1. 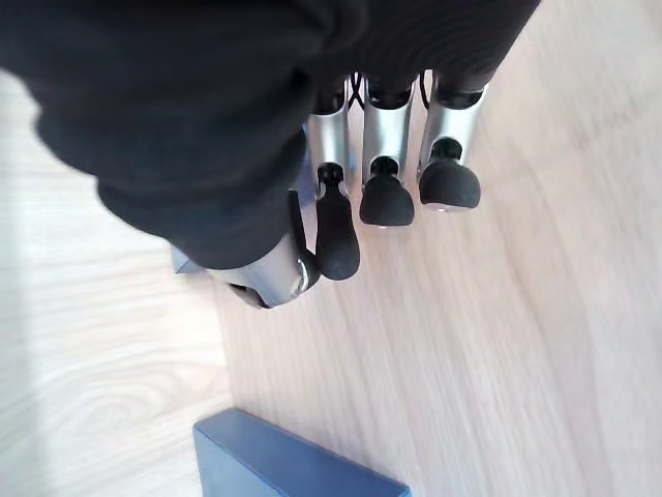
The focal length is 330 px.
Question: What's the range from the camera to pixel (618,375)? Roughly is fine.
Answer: 13 cm.

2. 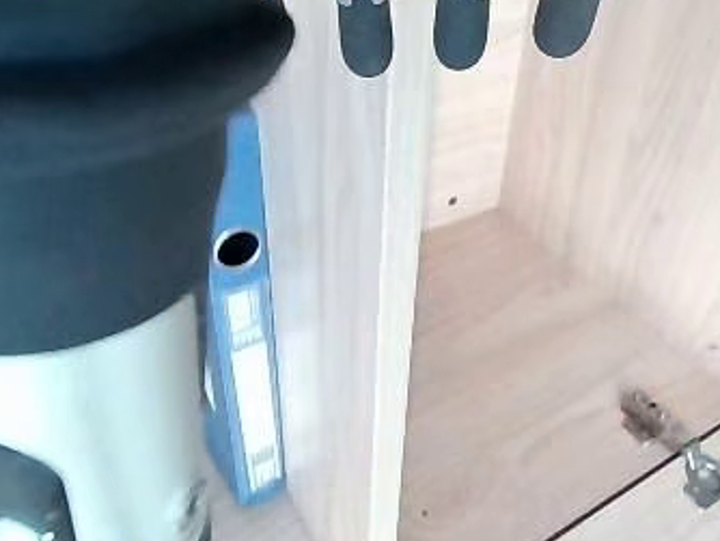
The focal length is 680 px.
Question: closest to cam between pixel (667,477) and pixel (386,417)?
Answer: Should be pixel (386,417).

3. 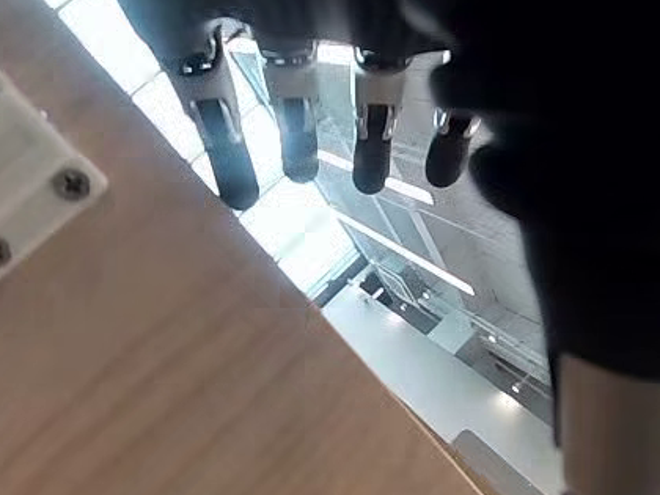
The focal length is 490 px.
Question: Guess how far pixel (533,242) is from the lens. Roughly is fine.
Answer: 7 cm.

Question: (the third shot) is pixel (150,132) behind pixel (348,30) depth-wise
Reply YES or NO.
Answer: YES

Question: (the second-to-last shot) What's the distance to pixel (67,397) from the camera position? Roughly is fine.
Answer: The camera is 7 cm from pixel (67,397).

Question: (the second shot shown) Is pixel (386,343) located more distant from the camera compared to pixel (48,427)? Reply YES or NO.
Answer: YES

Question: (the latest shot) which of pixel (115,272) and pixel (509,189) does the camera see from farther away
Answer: Pixel (115,272) lies farther out.

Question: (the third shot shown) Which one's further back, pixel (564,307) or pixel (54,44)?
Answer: Pixel (54,44) is deeper.

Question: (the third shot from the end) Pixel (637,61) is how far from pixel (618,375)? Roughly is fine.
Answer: Roughly 12 cm in a straight line.

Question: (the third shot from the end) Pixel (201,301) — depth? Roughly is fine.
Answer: Maybe 43 cm.

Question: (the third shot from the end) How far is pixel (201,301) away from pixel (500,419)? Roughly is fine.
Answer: Roughly 36 cm.

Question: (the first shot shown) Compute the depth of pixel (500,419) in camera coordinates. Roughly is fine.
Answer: Estimated at 16 cm.

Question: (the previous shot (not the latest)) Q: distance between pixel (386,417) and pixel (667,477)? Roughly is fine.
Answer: Approximately 25 cm.

